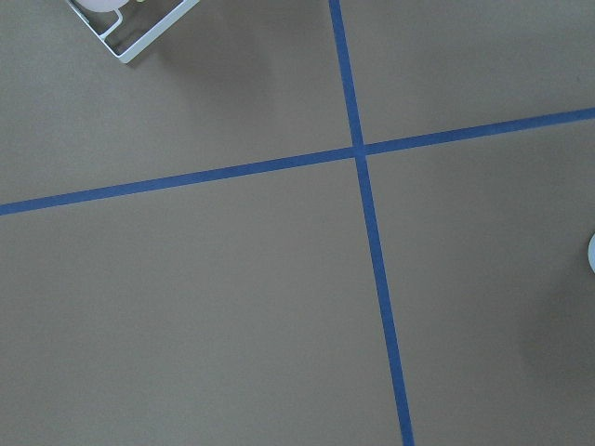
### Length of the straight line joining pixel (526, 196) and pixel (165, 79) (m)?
Best guess: 0.348 meters.

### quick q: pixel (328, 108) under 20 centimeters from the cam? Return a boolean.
False

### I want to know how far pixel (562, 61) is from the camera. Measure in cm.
It's 38.9 centimeters away.

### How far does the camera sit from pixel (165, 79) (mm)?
That's 409 millimeters.

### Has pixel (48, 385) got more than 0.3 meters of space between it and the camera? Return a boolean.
True

